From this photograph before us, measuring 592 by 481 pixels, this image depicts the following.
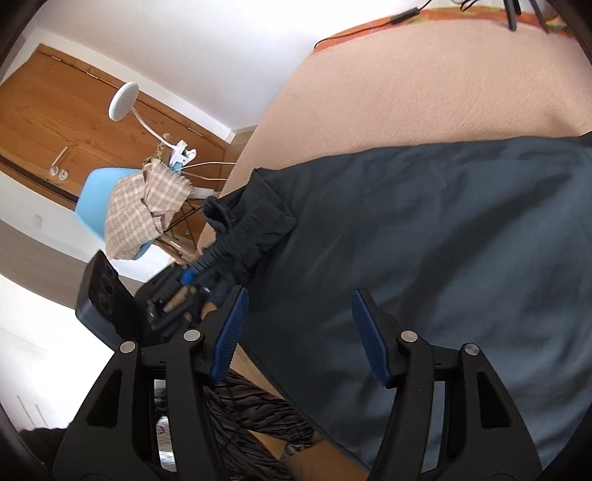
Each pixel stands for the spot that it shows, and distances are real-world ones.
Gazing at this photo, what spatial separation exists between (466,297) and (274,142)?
34.1cm

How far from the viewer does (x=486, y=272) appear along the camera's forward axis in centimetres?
10.1

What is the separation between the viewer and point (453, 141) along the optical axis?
0.487ft

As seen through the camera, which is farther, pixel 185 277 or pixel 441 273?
pixel 185 277

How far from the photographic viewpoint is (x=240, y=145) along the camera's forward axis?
4.781 feet

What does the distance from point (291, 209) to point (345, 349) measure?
14.8cm

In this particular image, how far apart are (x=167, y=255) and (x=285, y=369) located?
1800 mm

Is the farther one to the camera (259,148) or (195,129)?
(195,129)

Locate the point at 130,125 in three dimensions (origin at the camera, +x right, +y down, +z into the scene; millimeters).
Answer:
(-1053, -688, 1020)

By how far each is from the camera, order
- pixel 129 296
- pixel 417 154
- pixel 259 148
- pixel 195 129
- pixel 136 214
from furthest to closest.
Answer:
pixel 195 129
pixel 136 214
pixel 259 148
pixel 129 296
pixel 417 154

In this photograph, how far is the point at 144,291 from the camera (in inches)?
8.46

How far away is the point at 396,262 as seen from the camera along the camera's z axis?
14.8 centimetres

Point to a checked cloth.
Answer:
(140, 211)

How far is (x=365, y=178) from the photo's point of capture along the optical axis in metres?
0.19

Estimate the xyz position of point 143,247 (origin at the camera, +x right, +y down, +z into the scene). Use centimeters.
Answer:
(-48.4, 4.0, 59.5)

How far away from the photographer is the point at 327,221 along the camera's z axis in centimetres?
20.2

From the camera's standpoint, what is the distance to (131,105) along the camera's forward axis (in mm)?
383

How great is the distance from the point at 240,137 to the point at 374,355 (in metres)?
1.68
